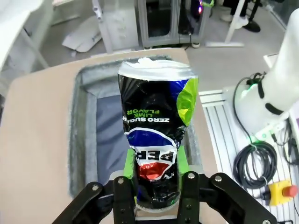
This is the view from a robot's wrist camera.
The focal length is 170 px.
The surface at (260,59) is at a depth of 57.7 in.
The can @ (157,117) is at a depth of 4.3 in.
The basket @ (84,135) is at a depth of 13.6 in.
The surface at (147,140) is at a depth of 4.6 in.
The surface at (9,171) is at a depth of 12.8 in.
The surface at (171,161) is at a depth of 4.9 in.
